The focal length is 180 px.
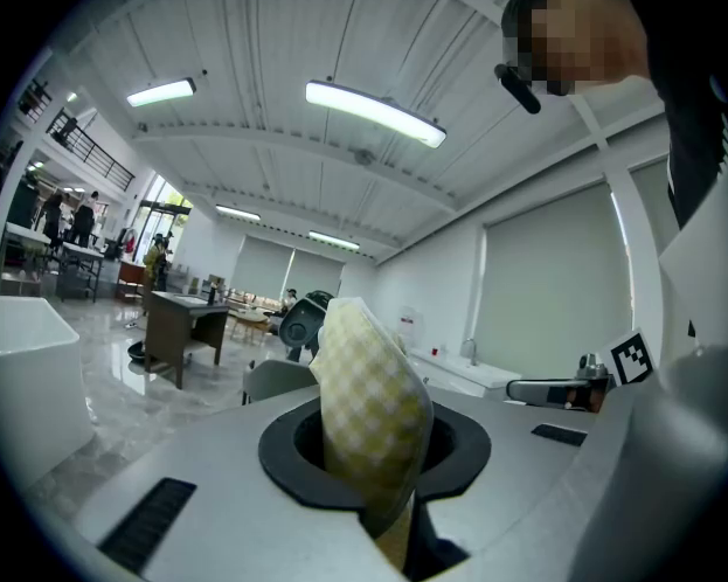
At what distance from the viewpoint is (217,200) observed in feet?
9.99

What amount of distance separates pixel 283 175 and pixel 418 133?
90.08 inches

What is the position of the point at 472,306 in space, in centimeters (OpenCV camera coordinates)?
(129.6, 18.7, 190.9)

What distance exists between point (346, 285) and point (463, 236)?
324.6 cm

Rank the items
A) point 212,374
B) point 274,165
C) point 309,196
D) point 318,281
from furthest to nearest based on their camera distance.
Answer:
point 318,281 → point 309,196 → point 274,165 → point 212,374

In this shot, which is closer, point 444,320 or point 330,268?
point 444,320

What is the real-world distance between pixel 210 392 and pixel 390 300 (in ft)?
11.60

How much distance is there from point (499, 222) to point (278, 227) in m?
4.86

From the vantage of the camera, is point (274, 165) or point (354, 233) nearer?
point (274, 165)

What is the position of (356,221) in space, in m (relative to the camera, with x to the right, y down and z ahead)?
(-0.147, -1.464, 3.564)

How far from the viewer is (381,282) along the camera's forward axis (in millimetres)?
4880

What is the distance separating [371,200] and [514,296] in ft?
8.09

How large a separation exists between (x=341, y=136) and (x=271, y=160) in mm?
1248

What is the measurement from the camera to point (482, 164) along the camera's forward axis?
1.48 m

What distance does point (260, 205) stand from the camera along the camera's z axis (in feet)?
10.63

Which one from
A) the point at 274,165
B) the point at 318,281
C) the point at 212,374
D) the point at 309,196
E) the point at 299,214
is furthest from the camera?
the point at 318,281

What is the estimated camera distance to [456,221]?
246.0 centimetres

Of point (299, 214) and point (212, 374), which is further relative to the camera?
point (299, 214)

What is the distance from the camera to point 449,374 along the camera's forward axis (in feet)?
4.29

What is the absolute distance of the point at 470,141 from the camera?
1.28 m

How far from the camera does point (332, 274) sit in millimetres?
4482

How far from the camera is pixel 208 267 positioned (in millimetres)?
3716

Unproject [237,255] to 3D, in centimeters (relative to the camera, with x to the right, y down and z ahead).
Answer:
(-323.1, -92.2, 392.4)
